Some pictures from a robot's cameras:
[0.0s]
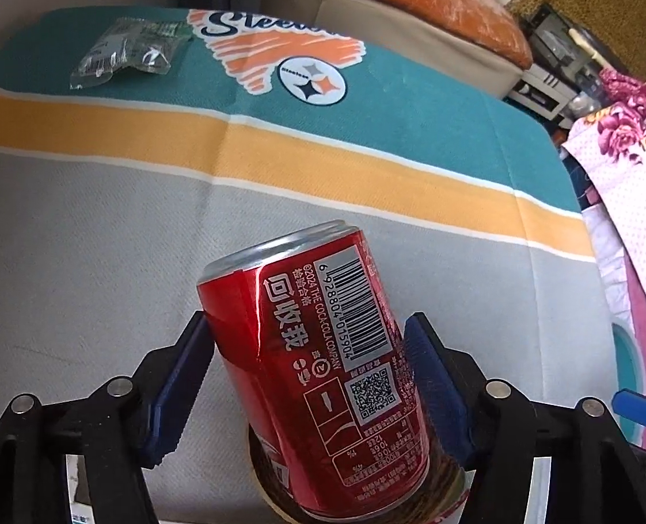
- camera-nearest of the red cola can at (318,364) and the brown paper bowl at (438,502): red cola can
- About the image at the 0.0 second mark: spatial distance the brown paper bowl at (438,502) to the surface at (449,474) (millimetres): 15
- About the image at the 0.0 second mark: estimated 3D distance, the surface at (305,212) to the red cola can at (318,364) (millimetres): 129
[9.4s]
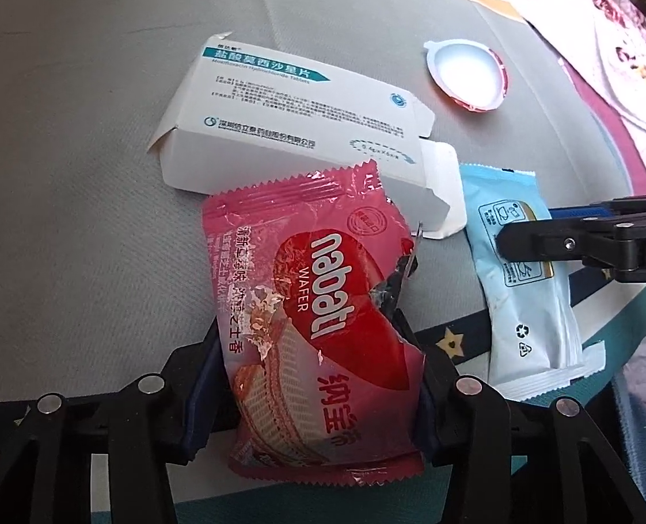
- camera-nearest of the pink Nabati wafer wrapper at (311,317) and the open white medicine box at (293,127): pink Nabati wafer wrapper
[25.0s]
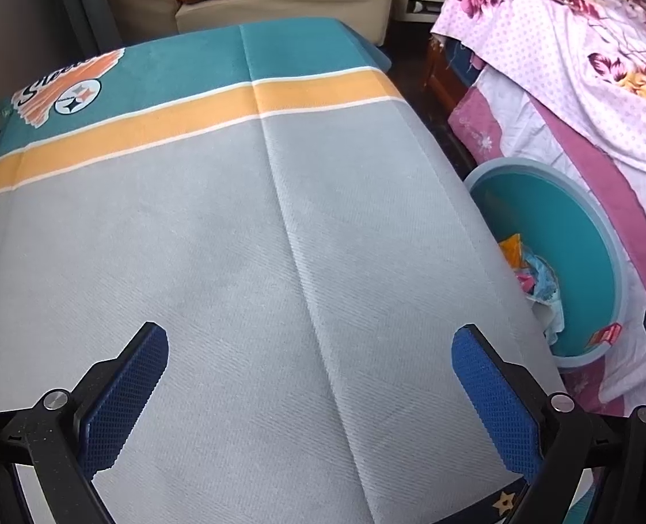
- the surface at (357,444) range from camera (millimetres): 168
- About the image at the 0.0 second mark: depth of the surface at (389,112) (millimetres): 269
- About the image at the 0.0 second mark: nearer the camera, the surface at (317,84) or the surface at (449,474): surface at (449,474)
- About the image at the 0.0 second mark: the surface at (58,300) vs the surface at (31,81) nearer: surface at (58,300)
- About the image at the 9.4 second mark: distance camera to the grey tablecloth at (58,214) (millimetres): 116
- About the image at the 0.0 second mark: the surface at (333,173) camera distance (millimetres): 226
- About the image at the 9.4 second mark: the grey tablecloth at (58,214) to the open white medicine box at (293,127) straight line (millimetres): 105
